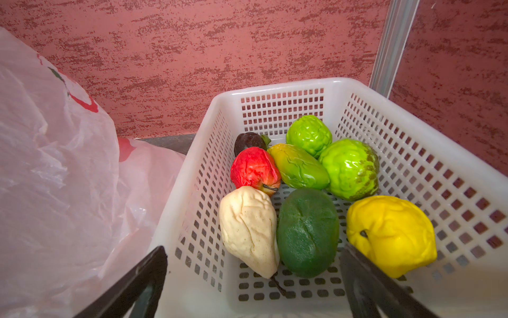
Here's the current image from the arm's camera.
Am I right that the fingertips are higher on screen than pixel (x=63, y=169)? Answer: No
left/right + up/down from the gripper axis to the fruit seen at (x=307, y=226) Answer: 5.4 cm to the right, 4.2 cm down
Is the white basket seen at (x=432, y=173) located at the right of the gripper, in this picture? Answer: Yes
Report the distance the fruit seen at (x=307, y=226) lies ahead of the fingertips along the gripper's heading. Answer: 5.7 cm
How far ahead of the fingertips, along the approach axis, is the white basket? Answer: 8.4 cm
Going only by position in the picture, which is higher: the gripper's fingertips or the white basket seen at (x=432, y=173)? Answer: The white basket seen at (x=432, y=173)
